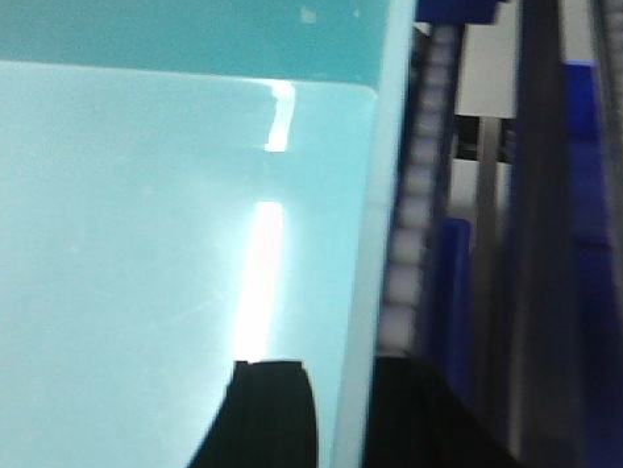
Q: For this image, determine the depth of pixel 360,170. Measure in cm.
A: 22.7 cm.
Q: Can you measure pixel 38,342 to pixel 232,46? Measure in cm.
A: 11.6 cm.
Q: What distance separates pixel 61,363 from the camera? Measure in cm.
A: 21.0 cm.
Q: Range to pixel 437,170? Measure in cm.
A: 49.5 cm.
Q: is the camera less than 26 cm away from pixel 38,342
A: Yes.
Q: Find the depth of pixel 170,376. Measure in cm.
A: 20.9 cm.
